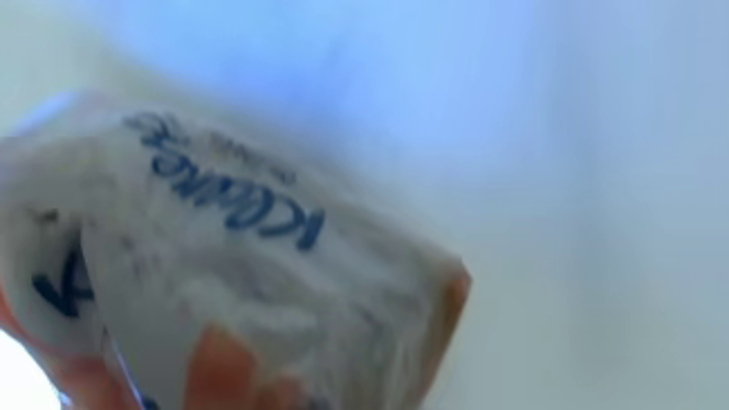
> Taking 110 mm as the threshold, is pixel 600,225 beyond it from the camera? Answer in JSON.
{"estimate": true}
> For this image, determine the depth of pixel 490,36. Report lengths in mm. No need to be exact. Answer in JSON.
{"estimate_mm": 212}
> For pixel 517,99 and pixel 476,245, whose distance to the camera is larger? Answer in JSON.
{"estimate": "pixel 476,245"}
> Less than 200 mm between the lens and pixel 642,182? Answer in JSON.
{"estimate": false}
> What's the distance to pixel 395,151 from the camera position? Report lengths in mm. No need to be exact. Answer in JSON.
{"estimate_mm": 245}
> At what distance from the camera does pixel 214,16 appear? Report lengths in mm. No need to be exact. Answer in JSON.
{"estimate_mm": 217}
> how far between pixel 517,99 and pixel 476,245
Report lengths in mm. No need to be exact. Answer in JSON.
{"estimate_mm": 64}
